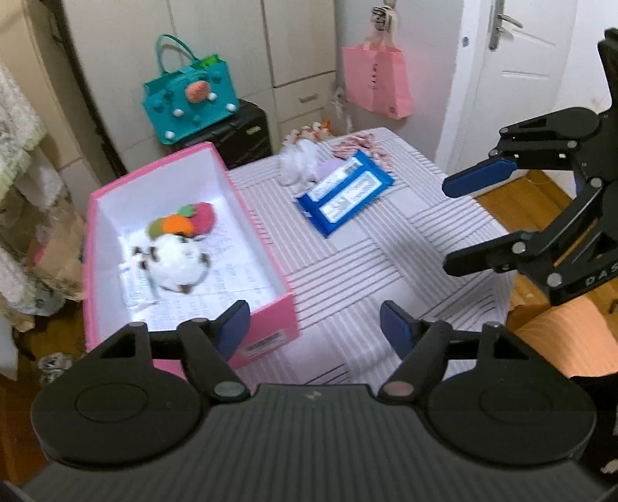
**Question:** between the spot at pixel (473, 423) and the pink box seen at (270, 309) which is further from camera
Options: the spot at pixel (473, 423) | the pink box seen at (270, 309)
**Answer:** the pink box seen at (270, 309)

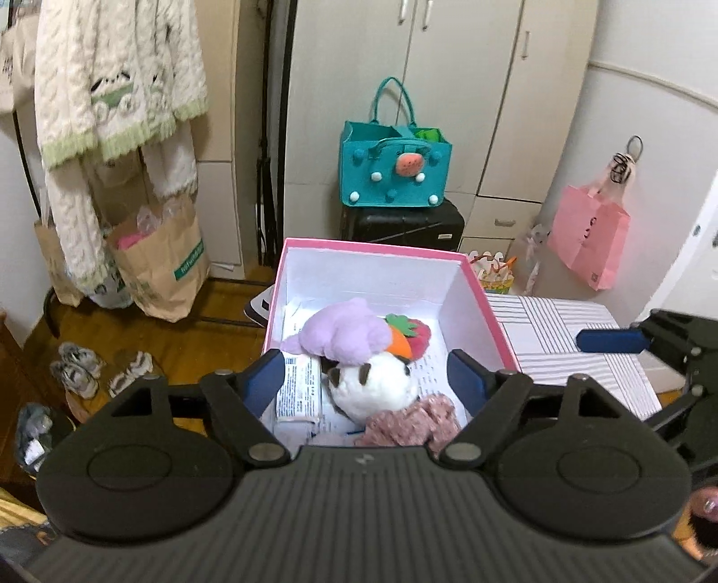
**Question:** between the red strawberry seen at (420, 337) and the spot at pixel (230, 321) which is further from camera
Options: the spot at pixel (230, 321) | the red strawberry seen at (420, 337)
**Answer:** the spot at pixel (230, 321)

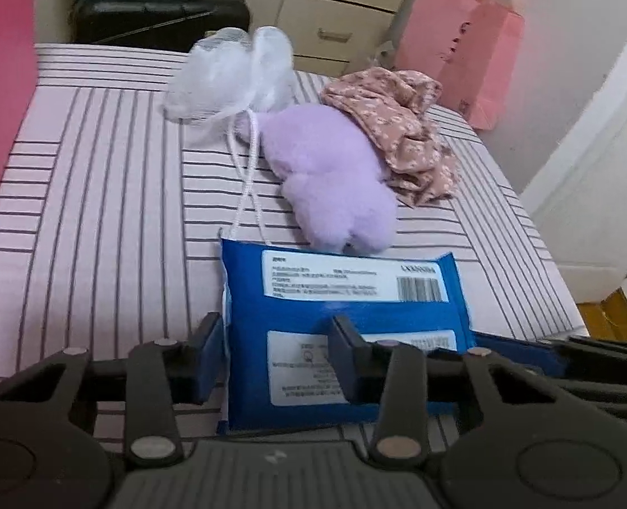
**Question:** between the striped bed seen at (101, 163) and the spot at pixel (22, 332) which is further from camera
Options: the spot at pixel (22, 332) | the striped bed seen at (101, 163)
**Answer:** the striped bed seen at (101, 163)

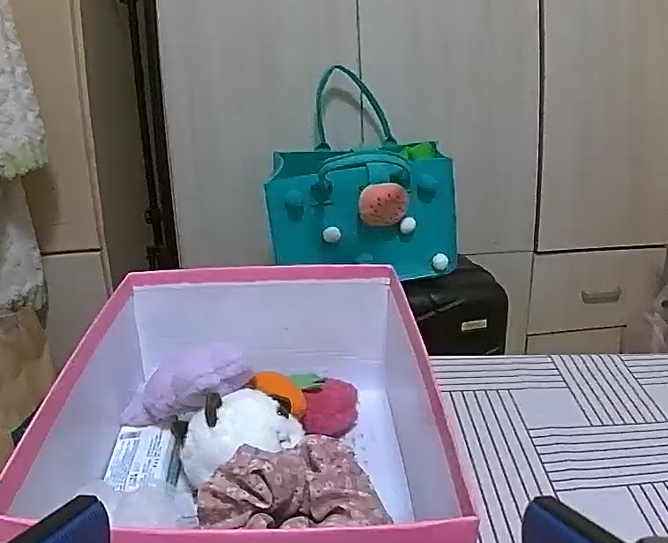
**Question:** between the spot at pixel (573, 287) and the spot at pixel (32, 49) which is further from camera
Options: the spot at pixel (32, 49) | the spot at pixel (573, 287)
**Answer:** the spot at pixel (573, 287)

